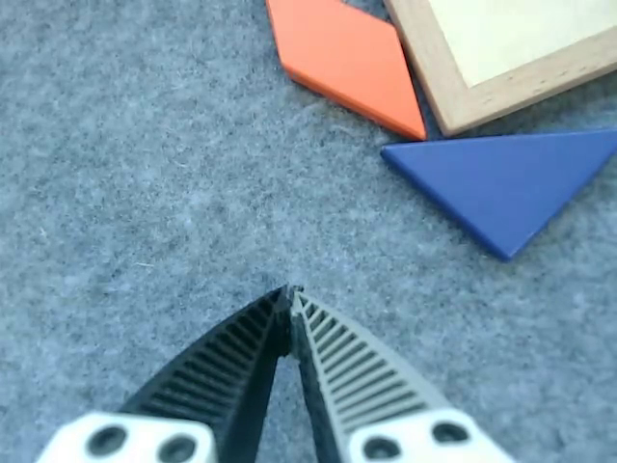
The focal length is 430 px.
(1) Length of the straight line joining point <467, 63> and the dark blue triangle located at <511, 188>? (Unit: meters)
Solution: 0.038
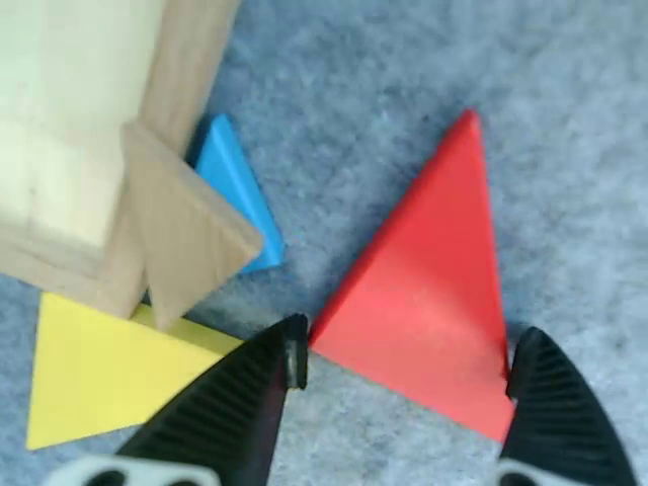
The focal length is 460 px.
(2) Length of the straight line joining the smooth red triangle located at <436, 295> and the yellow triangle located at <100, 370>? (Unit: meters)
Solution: 0.093
